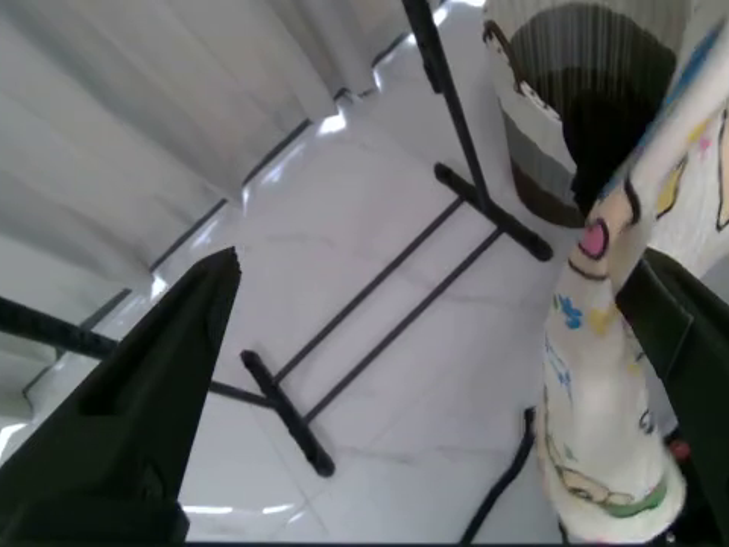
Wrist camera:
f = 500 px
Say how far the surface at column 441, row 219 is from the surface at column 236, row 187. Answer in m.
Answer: approximately 0.69 m
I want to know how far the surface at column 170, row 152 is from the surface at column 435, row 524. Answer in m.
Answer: approximately 1.18 m
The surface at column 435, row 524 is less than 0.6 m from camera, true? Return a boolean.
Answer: false
